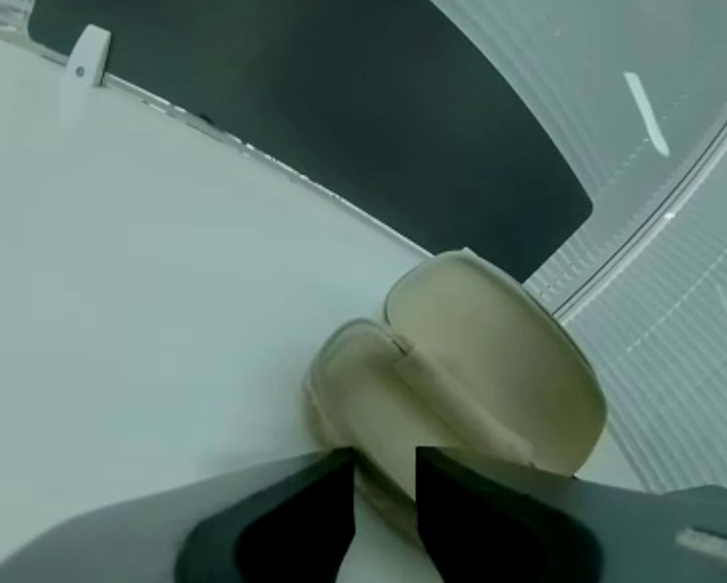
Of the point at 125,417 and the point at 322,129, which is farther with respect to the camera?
the point at 322,129

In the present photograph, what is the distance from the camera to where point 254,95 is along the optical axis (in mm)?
268

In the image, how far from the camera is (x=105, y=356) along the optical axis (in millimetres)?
84

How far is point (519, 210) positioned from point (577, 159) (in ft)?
0.45

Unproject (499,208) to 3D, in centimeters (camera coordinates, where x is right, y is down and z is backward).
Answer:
(18.5, -11.7, -38.9)

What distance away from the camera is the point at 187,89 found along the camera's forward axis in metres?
0.25

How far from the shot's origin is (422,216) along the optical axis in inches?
15.09

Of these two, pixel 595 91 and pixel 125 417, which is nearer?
pixel 125 417

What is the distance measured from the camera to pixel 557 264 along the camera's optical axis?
520mm

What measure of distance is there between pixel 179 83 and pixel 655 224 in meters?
0.83

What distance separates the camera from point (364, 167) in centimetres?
33.3

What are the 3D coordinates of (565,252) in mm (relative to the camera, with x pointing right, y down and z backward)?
(376, -77, -499)

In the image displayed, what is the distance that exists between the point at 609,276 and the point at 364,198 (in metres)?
0.58

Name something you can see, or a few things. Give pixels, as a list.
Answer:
- small white clip (91, 55)

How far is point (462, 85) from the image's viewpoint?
28.4 cm

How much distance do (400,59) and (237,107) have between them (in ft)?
0.55

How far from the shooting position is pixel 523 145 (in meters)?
0.33

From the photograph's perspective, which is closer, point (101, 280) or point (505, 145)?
point (101, 280)
